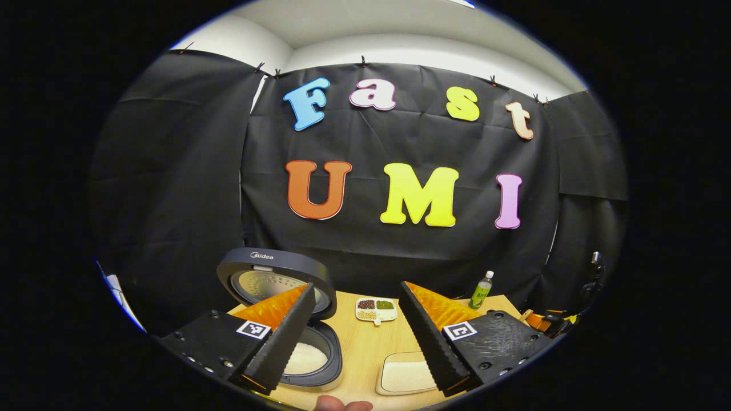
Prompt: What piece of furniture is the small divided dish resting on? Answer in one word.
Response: Table

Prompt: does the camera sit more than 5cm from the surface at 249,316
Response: yes

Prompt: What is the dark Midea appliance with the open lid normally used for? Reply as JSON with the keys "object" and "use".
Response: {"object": "rice cooker", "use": "cooking rice"}

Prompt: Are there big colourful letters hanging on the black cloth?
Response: Yes, big colourful letters are hanging on the black cloth.

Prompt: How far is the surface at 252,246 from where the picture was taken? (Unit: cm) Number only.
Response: 83.6

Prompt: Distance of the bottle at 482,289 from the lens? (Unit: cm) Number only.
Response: 51.2

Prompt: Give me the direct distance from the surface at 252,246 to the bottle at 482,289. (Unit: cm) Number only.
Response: 110.3

